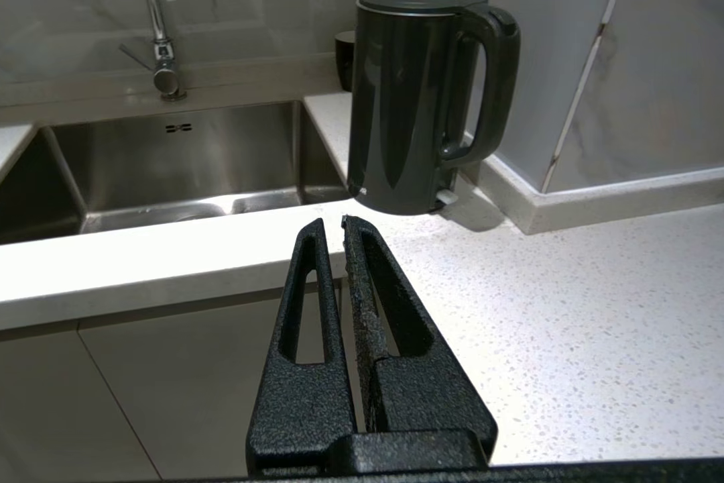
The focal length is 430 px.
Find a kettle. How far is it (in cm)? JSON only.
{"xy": [405, 113], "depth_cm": 44.2}
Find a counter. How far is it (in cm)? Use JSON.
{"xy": [547, 302], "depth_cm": 40.1}
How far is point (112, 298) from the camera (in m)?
0.452
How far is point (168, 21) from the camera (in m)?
0.818
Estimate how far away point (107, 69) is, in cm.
85.1
